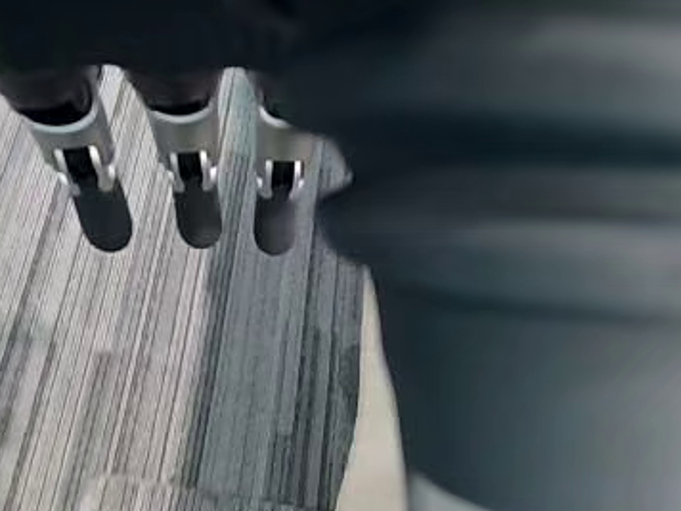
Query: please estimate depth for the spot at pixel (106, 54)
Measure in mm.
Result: 77 millimeters.
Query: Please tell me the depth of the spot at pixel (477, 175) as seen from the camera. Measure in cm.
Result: 6.2 centimeters.
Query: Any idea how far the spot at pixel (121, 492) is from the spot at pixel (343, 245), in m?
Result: 0.491 meters.
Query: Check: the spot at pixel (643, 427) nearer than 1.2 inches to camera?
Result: No.
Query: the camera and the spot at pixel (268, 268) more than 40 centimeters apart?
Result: Yes.
